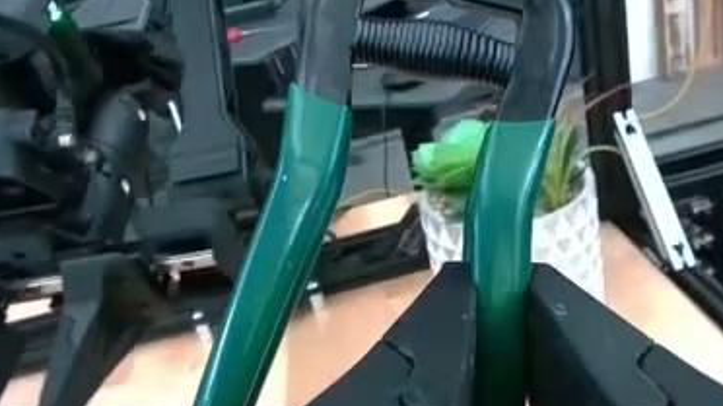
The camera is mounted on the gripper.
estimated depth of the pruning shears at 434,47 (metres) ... 0.108
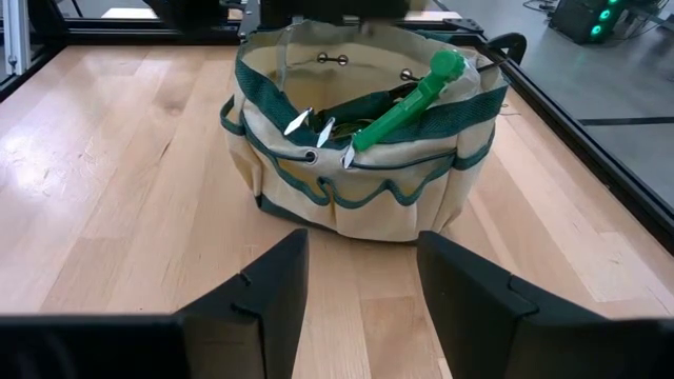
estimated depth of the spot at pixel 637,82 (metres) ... 2.470
